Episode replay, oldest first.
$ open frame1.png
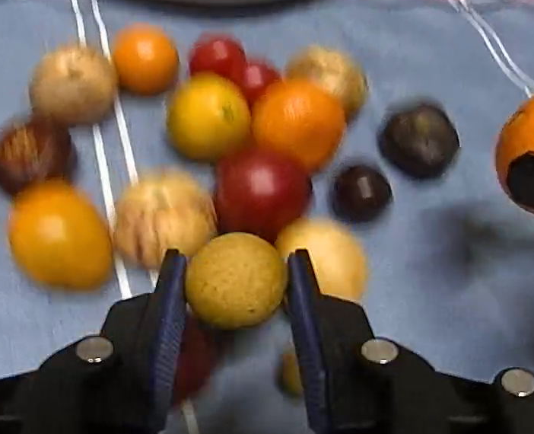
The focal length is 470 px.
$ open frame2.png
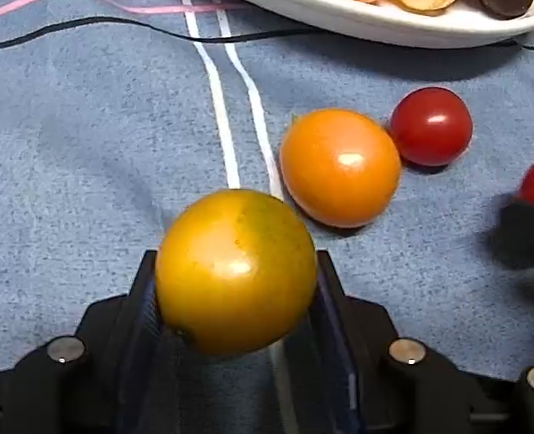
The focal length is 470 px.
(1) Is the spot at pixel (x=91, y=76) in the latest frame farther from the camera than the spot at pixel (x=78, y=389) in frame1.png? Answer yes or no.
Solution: Yes.
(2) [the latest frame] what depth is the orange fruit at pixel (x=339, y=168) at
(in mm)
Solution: 128
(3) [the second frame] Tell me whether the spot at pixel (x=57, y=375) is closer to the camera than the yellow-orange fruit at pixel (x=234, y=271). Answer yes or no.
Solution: Yes.
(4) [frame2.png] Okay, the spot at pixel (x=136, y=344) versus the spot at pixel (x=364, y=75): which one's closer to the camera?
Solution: spot at pixel (x=136, y=344)
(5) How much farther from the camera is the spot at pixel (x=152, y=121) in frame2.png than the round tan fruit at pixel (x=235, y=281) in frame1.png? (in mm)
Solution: 44
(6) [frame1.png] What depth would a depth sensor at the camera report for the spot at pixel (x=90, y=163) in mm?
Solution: 206
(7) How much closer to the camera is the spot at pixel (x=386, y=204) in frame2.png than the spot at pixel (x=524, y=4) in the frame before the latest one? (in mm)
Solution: 245
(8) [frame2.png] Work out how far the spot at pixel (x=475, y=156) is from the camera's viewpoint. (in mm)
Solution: 172
